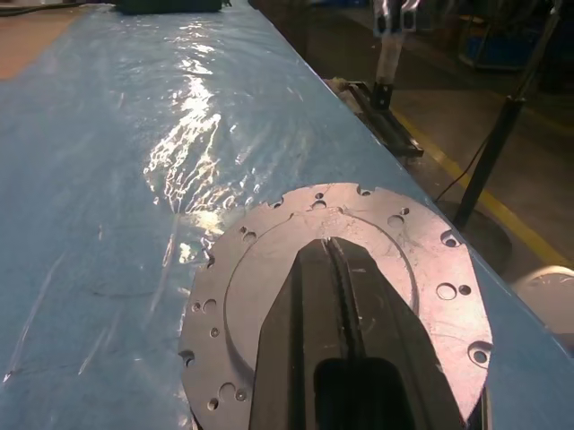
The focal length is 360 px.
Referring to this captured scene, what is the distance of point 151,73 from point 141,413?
1.259 ft

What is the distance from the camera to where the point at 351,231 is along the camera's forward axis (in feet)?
0.41

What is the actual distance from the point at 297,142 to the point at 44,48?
41.5 cm

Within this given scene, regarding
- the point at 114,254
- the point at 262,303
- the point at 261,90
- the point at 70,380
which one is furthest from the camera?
the point at 261,90

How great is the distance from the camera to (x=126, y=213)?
8.49 inches

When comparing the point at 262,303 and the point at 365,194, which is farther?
the point at 365,194

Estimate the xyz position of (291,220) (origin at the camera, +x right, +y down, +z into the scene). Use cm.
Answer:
(0.1, 0.1, 13.4)

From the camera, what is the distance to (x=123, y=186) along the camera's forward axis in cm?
23.5

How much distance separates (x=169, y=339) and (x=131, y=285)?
43 millimetres

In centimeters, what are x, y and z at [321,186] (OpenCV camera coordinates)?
(1.3, -1.3, 14.8)

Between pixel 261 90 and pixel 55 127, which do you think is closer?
pixel 55 127

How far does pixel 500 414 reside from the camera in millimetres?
132

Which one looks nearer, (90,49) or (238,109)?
(238,109)

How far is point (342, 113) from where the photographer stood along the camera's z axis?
0.35 metres

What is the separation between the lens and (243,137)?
30.0 cm

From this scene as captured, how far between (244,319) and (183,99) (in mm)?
297

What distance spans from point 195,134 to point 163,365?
0.685ft

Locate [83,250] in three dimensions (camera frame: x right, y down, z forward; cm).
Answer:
(-11.3, 1.8, 19.1)

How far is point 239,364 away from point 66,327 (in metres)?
0.10

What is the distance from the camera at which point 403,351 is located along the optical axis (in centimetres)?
6.2

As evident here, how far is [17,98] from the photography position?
1.114 ft

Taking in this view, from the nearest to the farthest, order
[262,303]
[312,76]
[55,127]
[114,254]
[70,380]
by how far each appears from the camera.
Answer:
[262,303] < [70,380] < [114,254] < [55,127] < [312,76]

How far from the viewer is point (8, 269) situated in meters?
0.18
